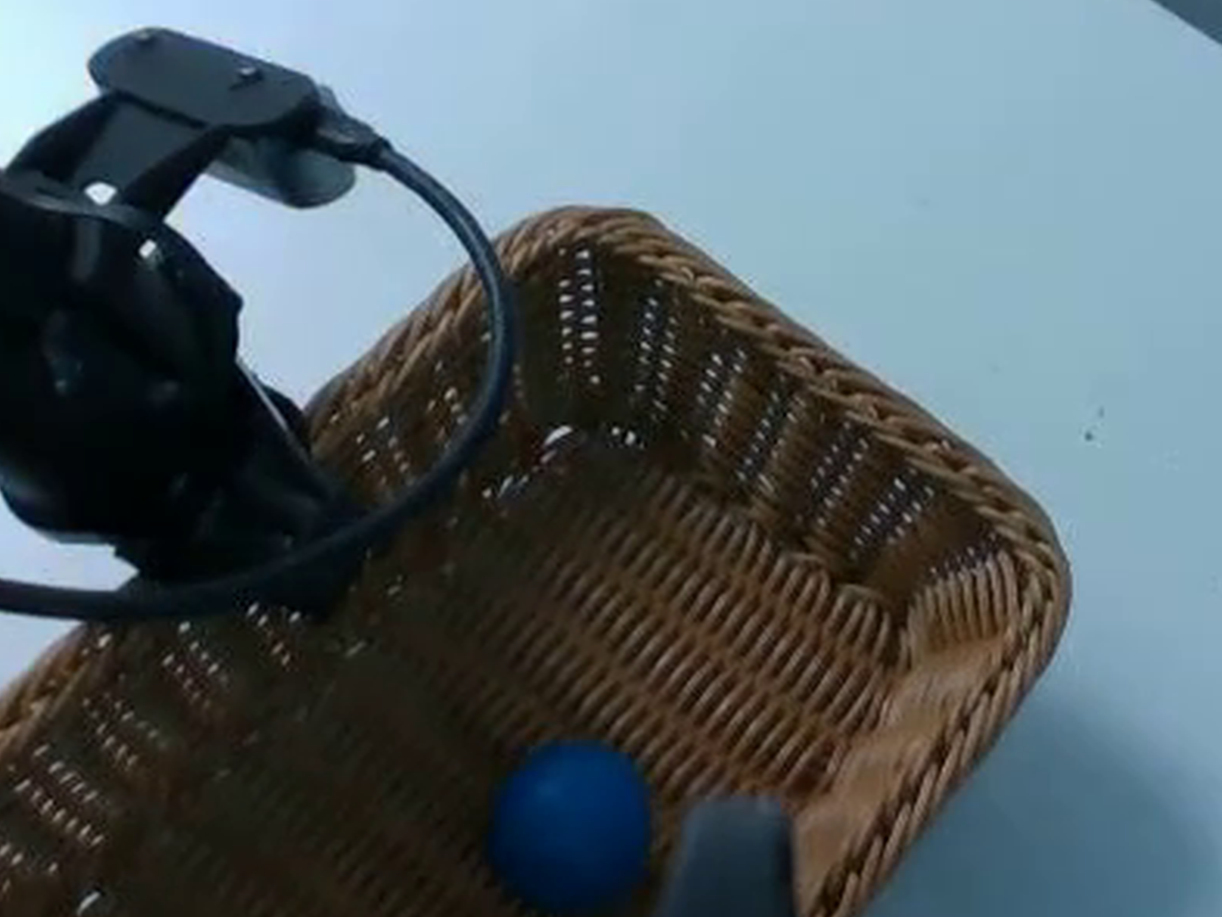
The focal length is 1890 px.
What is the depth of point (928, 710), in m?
0.51
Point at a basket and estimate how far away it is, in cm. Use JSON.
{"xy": [931, 474], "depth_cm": 52.7}
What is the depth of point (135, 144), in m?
0.44
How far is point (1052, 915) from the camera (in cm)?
53.2
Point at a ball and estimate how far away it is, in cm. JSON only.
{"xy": [573, 822], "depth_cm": 48.9}
